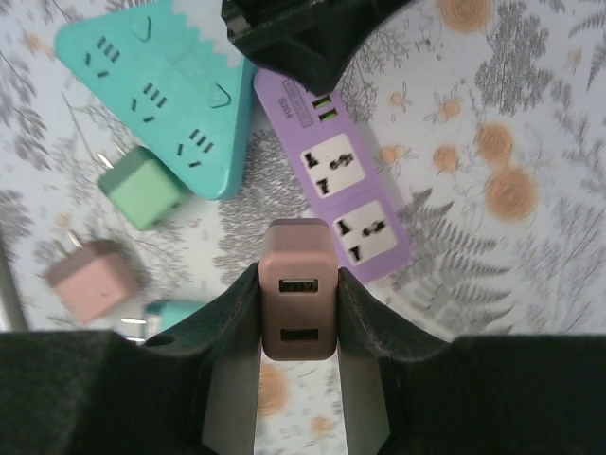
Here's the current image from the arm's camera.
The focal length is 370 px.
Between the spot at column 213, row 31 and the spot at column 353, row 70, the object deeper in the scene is the spot at column 353, row 70.
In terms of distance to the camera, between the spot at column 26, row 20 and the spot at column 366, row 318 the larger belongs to the spot at column 26, row 20.
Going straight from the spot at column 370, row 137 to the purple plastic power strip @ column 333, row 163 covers 5.0 cm.
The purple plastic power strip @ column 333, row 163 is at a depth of 24.7 cm.
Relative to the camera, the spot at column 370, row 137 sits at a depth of 27.8 cm.
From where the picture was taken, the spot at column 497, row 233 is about 28.2 cm away.
